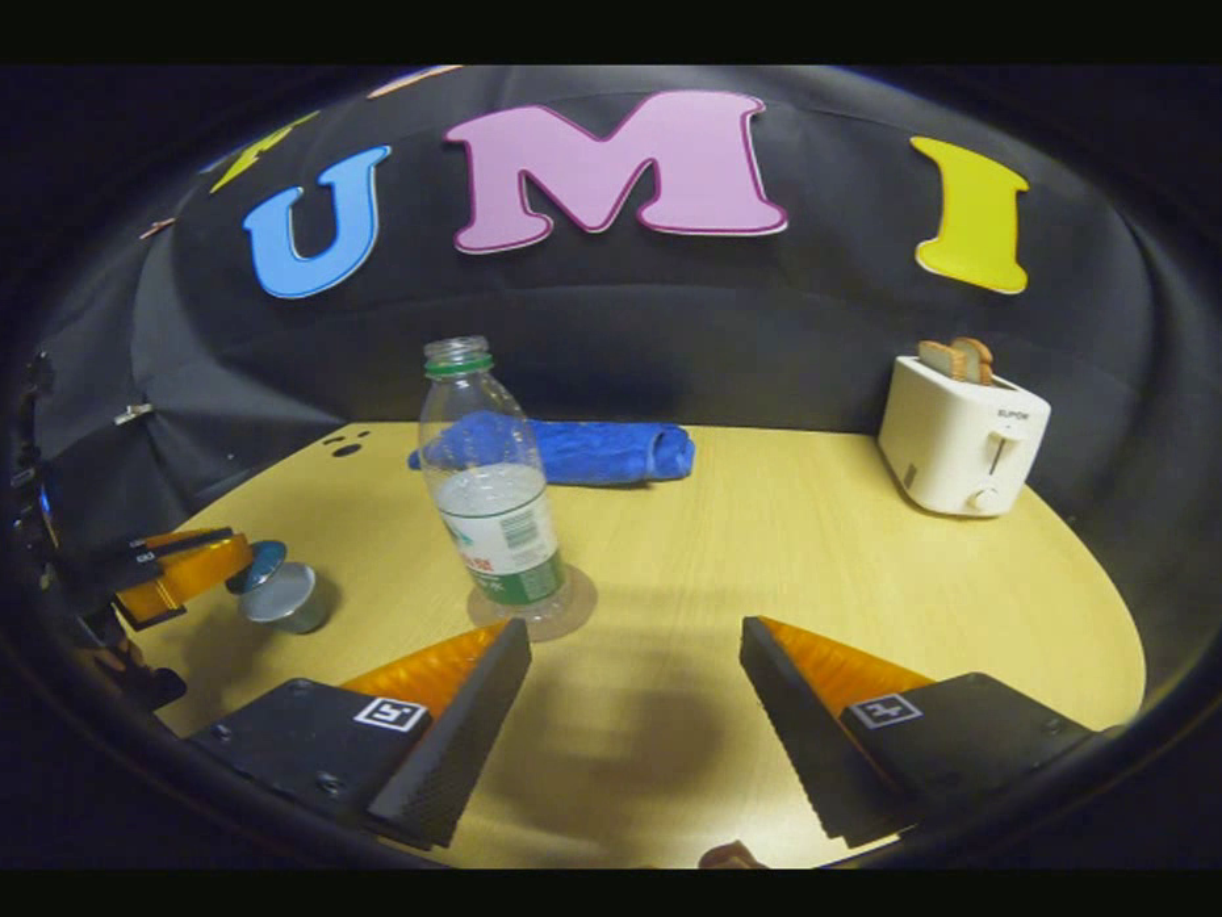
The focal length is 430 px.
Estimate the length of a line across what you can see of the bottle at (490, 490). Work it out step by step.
Real size ≈ 6.1 cm
Edge pixels: (435, 505), (545, 476)
Size in pixels = √((545 - 435)² + (505 - 476)²) = 114 px
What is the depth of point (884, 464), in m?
0.476
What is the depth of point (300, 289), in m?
0.451
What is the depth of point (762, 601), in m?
0.295
